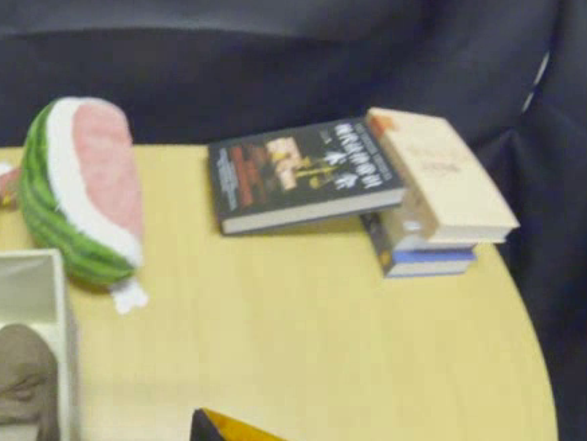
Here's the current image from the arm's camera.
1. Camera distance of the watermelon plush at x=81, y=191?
Maybe 0.412 m.
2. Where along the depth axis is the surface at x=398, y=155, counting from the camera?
Depth: 0.653 m.
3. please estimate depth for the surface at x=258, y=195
Estimated at 0.584 m.
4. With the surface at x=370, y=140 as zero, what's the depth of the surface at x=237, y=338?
My estimate is -0.175 m.
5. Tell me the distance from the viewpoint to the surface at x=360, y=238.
That's 0.658 m.
